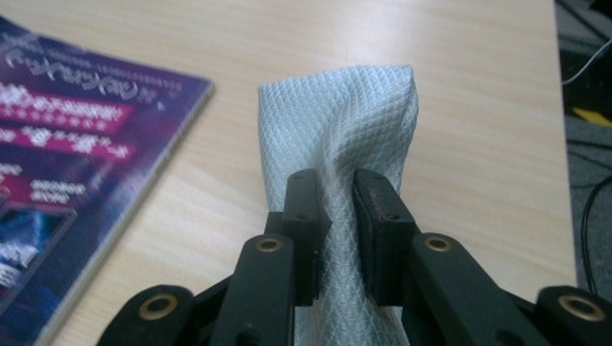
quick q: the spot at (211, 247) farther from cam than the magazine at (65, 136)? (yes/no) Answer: no
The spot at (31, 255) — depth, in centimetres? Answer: 16.1
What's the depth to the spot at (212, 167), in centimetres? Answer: 19.5
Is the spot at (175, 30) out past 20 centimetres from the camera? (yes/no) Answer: yes
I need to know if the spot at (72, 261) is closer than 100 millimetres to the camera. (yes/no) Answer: no
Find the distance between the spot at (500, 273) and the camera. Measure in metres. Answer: 0.164
